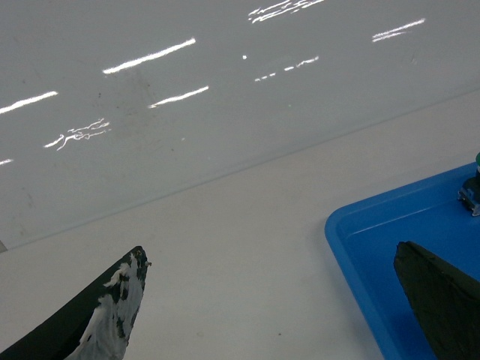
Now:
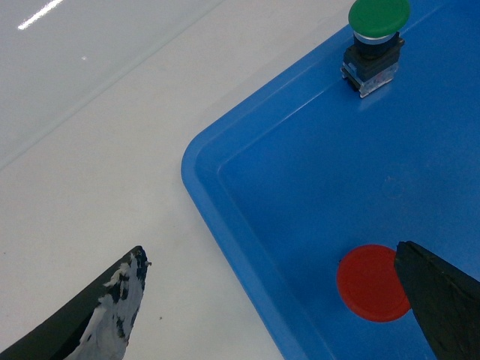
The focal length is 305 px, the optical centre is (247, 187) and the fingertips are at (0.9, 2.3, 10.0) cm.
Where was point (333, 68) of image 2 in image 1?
[449, 191]
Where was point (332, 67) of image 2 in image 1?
[449, 190]
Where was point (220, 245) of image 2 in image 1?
[350, 285]
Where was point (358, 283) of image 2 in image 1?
out of view
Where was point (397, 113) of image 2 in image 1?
out of view
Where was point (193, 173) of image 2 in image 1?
[334, 231]
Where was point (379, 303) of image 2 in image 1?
out of view
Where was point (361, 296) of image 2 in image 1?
out of view
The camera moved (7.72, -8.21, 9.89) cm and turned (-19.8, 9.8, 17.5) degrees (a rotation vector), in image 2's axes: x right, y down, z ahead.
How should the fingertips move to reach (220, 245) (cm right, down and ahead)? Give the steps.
Same point in image 1: (350, 285)
Lens distortion: small
With the camera's turn undone = (350, 285) rotated by (19.8, -9.8, -17.5) degrees = (300, 151)
Shift in y = 151 − 245 = -94 px
Pixels from centre = 151 − 187 = -36 px
Depth = (focal length × move down − pixels from centre × move ahead) ÷ shift = (305 × (-8.21) − (-36) × 9.89) ÷ (-94) = (-2504.05 − (-356.04)) ÷ (-94) = -2148.01 ÷ (-94) = 22.9 cm
Right of the camera = (x − centre x) × depth ÷ focal length = (220 − 247) × 22.9 ÷ 305 = -2.0 cm
Down from the camera = (y − centre y) × depth ÷ focal length = (245 − 187) × 22.9 ÷ 305 = 4.4 cm
Offset = (right, down, depth) − fingertips = (-2.0, 4.4, 22.9) − (0.9, 2.3, 10.0) = (-2.9, 2.1, 12.9) cm
Between the fingers? no
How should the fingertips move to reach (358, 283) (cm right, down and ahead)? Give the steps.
Same point in image 1: out of view, so can't triangulate
Depth ≈ 15.8 cm
Right of the camera = (x − centre x) × depth ÷ focal length = (358 − 247) × 15.8 ÷ 305 = 5.8 cm
Down from the camera = (y − centre y) × depth ÷ focal length = (283 − 187) × 15.8 ÷ 305 = 5.0 cm
Offset = (right, down, depth) − fingertips = (5.8, 5.0, 15.8) − (0.9, 2.3, 10.0) = (4.9, 2.7, 5.8) cm
Between the fingers? no
